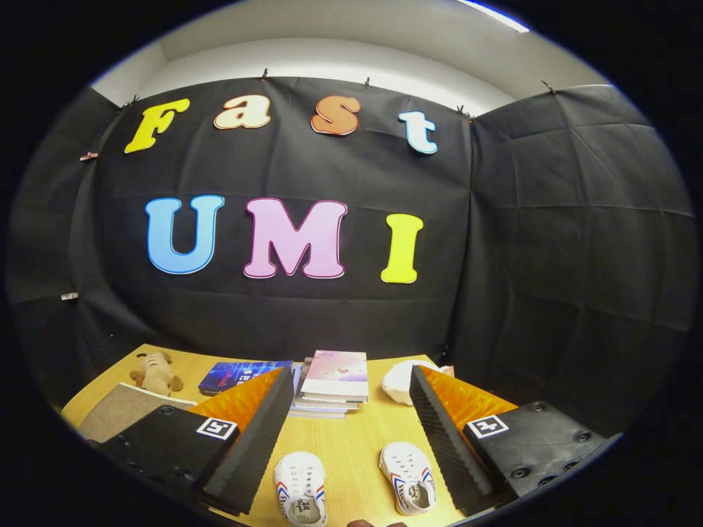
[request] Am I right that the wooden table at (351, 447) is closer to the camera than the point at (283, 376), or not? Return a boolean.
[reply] False
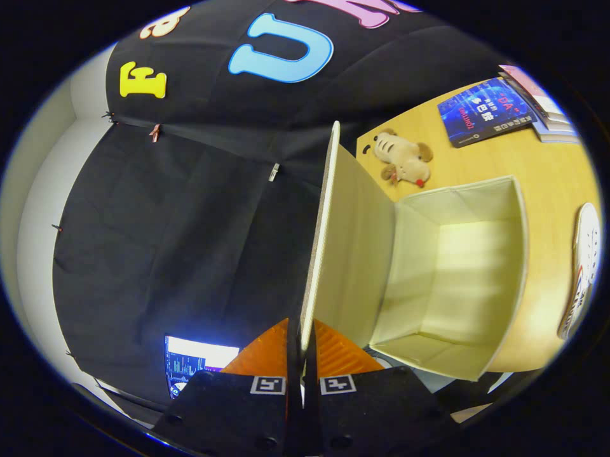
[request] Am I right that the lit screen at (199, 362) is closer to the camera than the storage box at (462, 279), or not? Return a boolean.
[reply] False
